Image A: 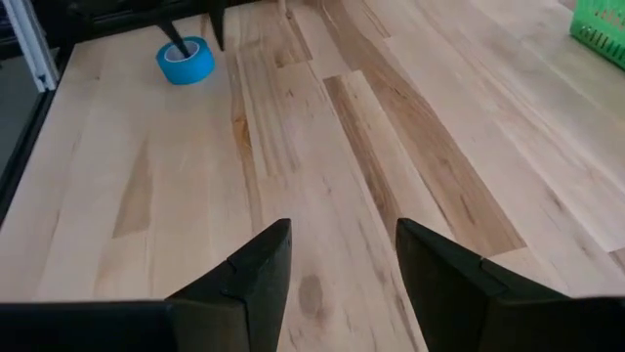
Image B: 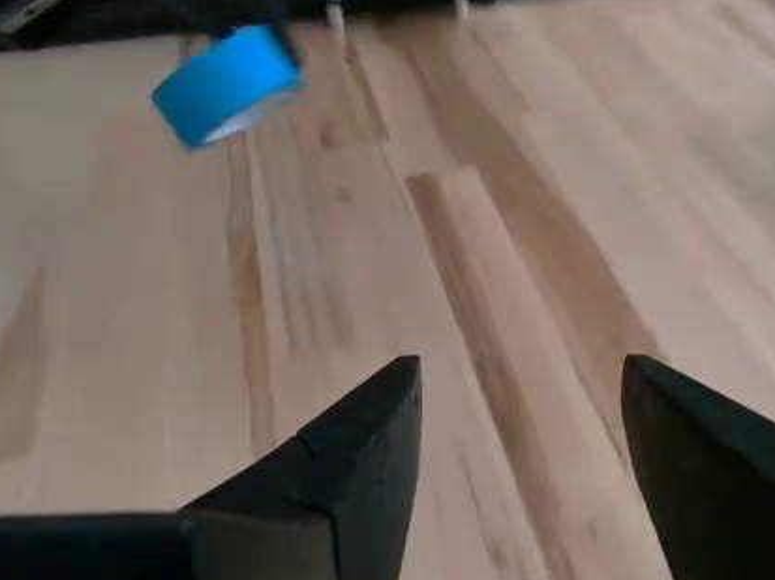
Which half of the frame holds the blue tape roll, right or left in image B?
left

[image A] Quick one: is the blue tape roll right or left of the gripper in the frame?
left

